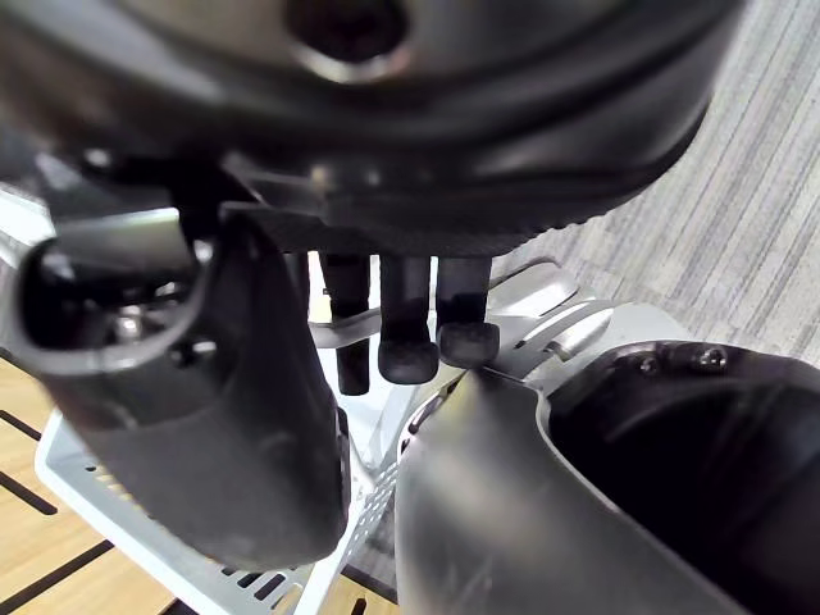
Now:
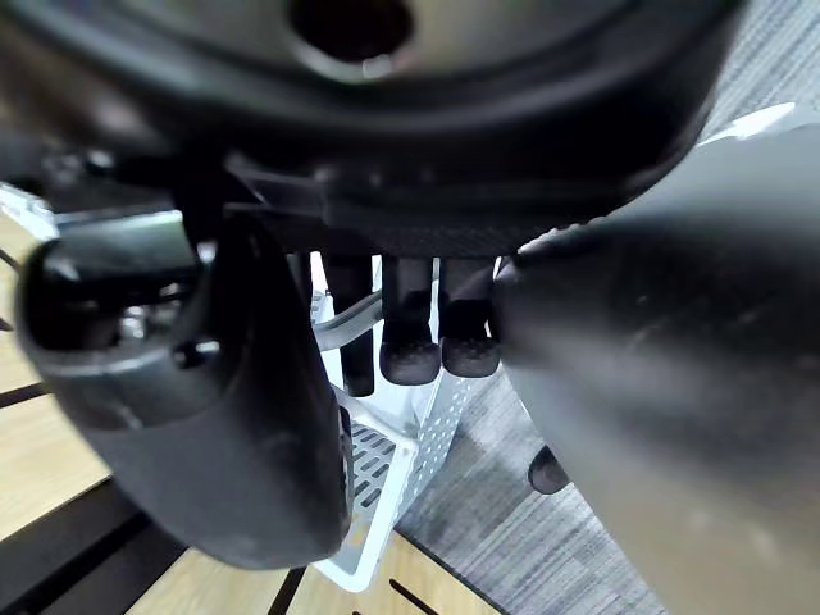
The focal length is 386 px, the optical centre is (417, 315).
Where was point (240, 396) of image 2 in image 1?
on the gripper
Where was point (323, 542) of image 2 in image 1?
on the gripper
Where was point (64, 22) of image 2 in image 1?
on the gripper
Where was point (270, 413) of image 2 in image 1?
on the gripper
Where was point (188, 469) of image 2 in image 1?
on the gripper
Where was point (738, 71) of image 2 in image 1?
hidden
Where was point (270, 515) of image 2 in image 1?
on the gripper
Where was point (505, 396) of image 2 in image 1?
hidden
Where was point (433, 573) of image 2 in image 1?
out of view
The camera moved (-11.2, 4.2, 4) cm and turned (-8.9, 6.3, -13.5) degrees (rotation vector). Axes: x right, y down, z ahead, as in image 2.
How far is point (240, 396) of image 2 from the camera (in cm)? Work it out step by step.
Match in image 1: it moves with the camera, so can't triangulate
Estimated depth ≈ 6.0 cm
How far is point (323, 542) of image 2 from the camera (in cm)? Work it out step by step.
Match in image 1: it moves with the camera, so can't triangulate
Estimated depth ≈ 10.0 cm
